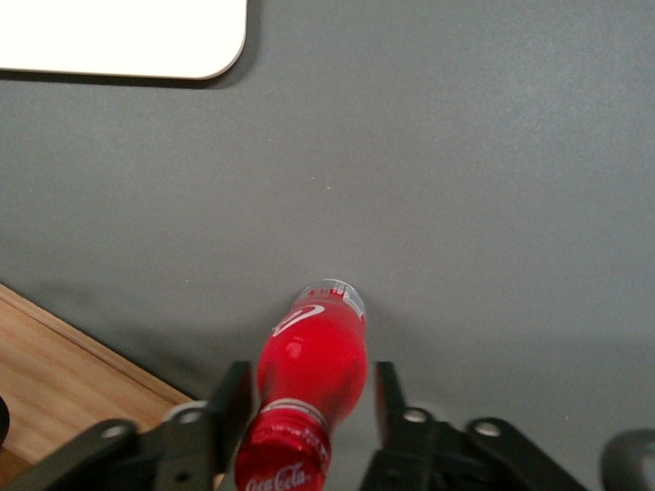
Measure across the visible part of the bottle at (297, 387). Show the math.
Actual size ≈ 4.0 cm
Endpoints: (257, 378), (357, 401)
Size in the image = √((357 - 257)² + (401 - 378)²) = 103 px
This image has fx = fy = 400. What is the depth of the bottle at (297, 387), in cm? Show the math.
Depth = focal length · actual size / size in the image = 400 · 4.0 / 103 = 15.5 cm
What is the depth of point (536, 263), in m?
0.29
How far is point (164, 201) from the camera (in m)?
0.29
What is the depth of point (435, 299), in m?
0.29
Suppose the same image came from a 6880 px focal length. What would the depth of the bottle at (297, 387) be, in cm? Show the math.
Depth = focal length · actual size / size in the image = 6880 · 4.0 / 103 = 267.2 cm
